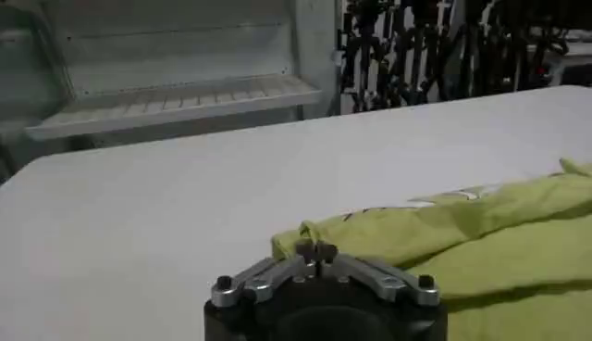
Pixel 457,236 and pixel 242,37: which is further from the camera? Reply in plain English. Probably pixel 242,37.
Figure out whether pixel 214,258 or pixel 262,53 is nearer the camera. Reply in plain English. Pixel 214,258 is closer to the camera.
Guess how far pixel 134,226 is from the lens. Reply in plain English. 0.33 m or so.
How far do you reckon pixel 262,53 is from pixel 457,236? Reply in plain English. The distance is about 1.21 m.
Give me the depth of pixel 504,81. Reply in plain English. Its depth is about 1.29 m.
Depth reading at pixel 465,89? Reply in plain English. About 1.37 m.
